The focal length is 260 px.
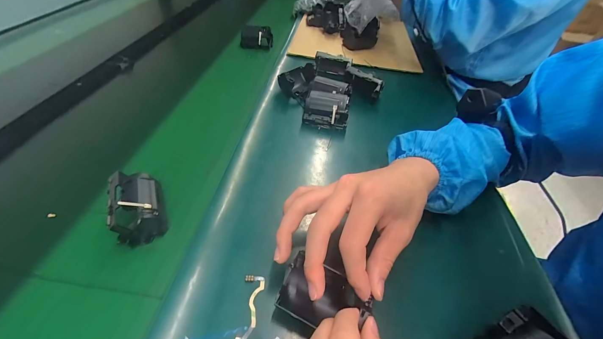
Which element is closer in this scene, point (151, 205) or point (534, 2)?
point (151, 205)

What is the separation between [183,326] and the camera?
0.211 meters

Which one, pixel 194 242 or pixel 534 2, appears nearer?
pixel 194 242

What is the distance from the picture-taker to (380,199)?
20.0cm

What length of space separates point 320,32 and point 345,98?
1.126 feet

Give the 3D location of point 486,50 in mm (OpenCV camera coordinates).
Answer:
(388, -248, 543)

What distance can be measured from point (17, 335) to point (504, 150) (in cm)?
50.9

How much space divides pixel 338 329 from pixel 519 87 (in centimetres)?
73.5

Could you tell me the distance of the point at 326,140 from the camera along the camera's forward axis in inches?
15.08

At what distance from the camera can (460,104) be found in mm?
338

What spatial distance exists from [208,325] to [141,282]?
8.3cm

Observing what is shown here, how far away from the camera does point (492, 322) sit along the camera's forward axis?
229mm

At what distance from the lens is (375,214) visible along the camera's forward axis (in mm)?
197

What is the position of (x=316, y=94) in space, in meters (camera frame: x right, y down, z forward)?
(0.023, -0.114, 0.396)

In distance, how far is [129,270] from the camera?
0.830ft

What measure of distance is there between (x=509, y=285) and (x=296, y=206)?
23.0 cm

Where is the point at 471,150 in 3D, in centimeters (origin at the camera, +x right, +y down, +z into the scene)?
(18.5, -2.1, 28.4)

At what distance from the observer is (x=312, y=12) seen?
69.4 cm

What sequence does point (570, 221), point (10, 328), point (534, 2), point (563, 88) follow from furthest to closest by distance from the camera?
1. point (570, 221)
2. point (534, 2)
3. point (563, 88)
4. point (10, 328)

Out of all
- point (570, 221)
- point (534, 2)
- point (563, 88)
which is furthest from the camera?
point (570, 221)

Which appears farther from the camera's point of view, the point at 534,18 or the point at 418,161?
the point at 534,18

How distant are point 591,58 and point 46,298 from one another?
0.576 meters

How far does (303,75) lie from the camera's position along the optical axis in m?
0.489
